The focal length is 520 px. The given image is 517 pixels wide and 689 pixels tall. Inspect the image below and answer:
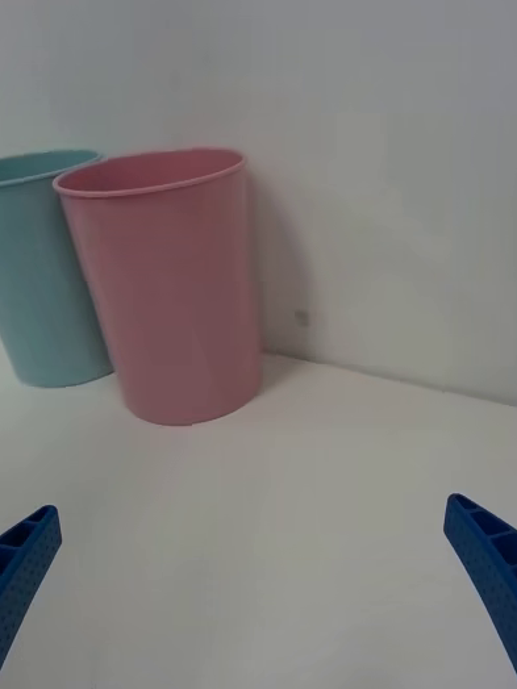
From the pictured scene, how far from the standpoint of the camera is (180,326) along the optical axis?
44.5 centimetres

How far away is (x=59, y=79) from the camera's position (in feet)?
1.84

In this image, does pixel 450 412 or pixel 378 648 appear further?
pixel 450 412

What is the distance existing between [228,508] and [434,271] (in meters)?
0.27

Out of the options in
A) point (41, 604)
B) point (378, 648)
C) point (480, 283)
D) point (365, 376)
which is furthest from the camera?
point (365, 376)

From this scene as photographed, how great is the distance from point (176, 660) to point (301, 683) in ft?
0.24

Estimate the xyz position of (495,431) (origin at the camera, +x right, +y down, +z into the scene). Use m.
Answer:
(0.205, 0.076, 0.446)

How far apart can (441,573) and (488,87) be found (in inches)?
13.50

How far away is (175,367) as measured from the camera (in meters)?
0.46

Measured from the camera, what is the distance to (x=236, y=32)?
0.45m

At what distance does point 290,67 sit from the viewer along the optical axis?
1.443 feet

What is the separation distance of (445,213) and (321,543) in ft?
0.93

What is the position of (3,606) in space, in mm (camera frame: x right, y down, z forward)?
(-52, 53, 100)

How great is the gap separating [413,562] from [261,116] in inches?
15.26

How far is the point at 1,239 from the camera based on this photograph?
480 millimetres

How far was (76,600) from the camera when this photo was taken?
0.33 m

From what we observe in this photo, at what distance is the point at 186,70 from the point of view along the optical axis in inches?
19.08

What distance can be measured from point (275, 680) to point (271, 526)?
11.0 centimetres

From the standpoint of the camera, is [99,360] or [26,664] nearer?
[26,664]

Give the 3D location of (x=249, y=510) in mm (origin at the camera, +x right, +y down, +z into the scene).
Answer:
(-7, 128, 392)

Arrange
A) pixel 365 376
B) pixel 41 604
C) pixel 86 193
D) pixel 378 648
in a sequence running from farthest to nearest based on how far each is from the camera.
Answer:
pixel 365 376 → pixel 86 193 → pixel 41 604 → pixel 378 648

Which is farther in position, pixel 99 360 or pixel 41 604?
pixel 99 360

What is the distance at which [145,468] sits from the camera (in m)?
0.44
